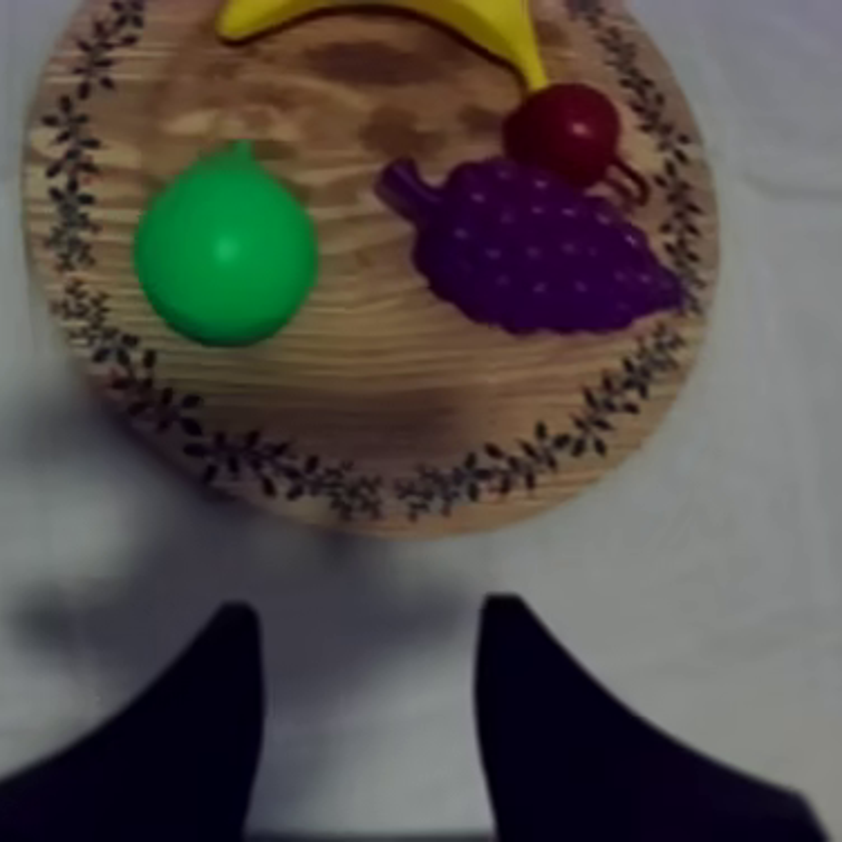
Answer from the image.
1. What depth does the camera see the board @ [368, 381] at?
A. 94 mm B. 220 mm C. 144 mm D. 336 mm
D
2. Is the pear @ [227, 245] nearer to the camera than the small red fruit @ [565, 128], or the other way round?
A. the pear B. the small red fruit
A
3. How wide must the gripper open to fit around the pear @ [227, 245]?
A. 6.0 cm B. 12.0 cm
A
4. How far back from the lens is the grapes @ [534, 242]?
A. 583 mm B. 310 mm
B
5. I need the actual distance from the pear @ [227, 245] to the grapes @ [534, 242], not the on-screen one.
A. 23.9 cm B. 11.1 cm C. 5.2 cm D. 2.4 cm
B
